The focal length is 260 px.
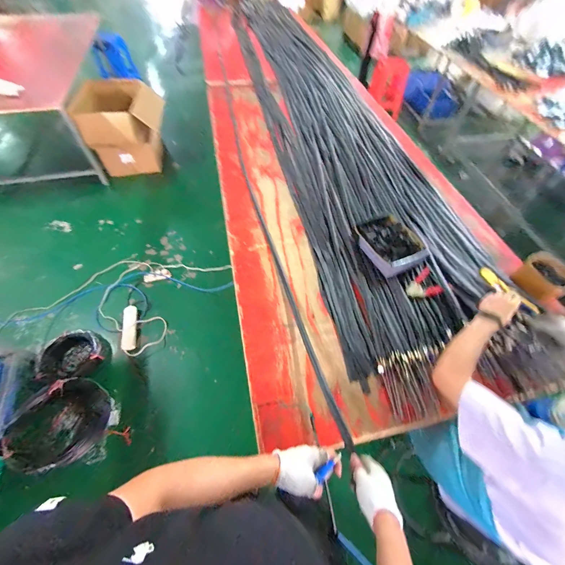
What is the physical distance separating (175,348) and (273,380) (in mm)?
1041

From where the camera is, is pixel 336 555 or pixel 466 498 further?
pixel 466 498

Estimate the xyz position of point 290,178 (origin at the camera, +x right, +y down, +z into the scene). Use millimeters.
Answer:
(43, -549, 1371)

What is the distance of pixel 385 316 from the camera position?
3.006 feet

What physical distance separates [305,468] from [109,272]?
1.892 metres

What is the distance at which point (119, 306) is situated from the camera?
67.20 inches

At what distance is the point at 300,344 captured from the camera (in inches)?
34.10

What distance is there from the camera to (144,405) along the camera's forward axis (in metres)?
1.394

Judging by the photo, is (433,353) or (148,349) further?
(148,349)

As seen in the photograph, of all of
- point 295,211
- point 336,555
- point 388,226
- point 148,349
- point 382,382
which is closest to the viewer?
point 336,555

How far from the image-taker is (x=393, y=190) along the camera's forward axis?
1.343 meters

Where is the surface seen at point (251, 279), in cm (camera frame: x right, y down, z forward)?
(-12.2, -1.3, 101.7)

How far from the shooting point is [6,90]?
67.62 inches

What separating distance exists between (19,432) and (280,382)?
1.398 metres

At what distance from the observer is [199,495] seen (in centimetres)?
43.0

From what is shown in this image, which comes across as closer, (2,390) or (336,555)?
(336,555)

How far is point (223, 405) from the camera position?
4.440ft

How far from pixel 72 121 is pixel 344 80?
214.4cm

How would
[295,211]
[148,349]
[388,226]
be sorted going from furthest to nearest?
[148,349] > [295,211] > [388,226]

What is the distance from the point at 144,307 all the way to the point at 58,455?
0.832 m

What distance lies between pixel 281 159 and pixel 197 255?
105.6 centimetres

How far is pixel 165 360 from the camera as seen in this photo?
1.568 metres

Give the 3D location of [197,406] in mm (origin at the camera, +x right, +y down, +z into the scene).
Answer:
(-447, 655, 1370)
